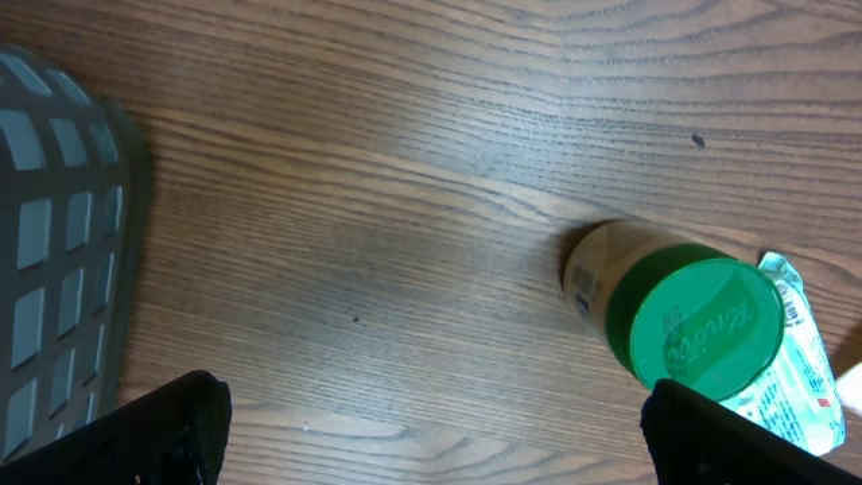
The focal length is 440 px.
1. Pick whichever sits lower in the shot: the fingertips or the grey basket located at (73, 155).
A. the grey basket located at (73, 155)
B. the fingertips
B. the fingertips
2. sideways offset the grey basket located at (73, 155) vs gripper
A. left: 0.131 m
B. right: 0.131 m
A. left: 0.131 m
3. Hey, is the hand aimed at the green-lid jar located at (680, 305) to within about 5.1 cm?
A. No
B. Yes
A. No
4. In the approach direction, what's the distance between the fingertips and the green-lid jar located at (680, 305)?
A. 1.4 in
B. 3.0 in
B. 3.0 in
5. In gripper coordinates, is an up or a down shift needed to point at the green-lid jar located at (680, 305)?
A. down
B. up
A. down
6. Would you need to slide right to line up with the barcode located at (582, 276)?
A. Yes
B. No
A. Yes
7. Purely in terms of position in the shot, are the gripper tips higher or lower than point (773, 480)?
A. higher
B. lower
A. higher
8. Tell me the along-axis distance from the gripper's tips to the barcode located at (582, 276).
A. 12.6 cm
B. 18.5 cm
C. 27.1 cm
A. 12.6 cm
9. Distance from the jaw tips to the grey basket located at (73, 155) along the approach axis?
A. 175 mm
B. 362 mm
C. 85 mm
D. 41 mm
C. 85 mm
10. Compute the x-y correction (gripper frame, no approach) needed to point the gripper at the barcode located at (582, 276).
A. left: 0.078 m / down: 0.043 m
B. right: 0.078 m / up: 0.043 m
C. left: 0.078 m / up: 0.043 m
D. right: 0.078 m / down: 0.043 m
D. right: 0.078 m / down: 0.043 m
